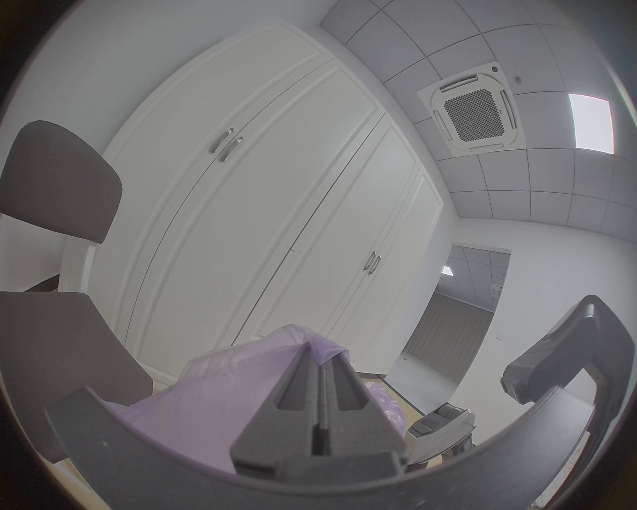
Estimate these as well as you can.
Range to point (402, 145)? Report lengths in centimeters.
Roughly 81.3 centimeters
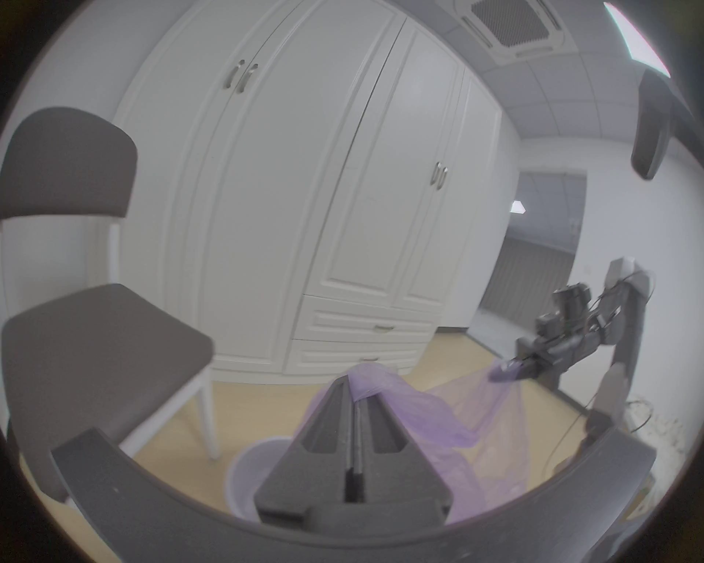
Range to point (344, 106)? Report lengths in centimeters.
Roughly 47.0 centimeters
